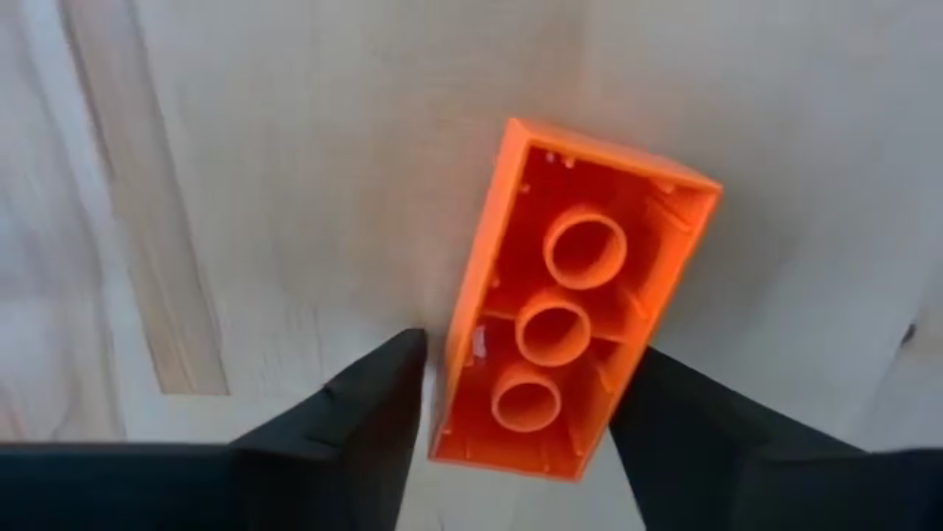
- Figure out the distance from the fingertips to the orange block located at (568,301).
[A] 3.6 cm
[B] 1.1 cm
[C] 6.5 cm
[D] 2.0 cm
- A
